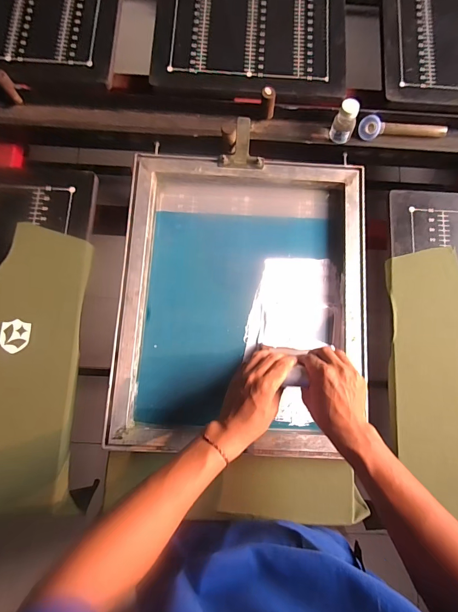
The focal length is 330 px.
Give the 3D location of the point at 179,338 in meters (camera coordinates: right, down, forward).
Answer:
(-0.082, 0.060, 0.582)

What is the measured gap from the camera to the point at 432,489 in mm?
501

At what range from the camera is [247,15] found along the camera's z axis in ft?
2.434

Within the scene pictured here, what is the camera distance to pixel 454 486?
49.8cm

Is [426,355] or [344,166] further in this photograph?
[344,166]

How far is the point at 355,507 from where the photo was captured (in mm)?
502

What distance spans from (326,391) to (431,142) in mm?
555

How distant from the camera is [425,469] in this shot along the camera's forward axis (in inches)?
19.85

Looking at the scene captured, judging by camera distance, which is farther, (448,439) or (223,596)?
(448,439)

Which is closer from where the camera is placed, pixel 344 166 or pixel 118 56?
pixel 344 166

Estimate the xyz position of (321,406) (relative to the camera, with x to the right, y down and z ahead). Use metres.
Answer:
(0.124, 0.136, 0.426)

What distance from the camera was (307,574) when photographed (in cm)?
32.1

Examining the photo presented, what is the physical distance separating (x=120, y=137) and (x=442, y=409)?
75.3cm

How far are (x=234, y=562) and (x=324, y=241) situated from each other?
0.510 meters

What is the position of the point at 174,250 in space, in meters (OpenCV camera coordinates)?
(-0.095, -0.094, 0.623)

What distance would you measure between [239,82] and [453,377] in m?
0.684

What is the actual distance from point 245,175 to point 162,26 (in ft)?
1.243

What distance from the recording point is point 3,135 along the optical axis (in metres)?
0.695

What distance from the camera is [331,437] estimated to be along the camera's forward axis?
413mm

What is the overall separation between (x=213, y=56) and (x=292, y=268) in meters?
0.469

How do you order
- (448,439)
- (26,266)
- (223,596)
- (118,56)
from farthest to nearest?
(118,56)
(26,266)
(448,439)
(223,596)

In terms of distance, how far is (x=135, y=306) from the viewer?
22.60 inches

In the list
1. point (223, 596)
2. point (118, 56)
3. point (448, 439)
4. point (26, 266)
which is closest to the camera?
point (223, 596)
